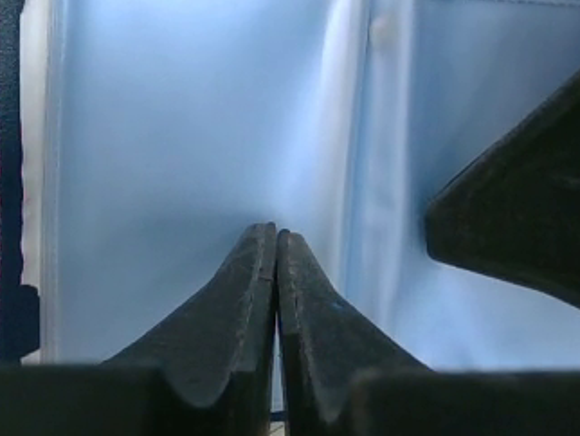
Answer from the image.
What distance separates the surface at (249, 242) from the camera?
5.2 in

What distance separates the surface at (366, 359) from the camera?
3.2 in

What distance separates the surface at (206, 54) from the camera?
5.4 in

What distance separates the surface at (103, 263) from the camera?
5.7 in

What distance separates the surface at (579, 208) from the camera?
4.9 in

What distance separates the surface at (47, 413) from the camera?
1.3 in

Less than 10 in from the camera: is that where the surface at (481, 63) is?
yes

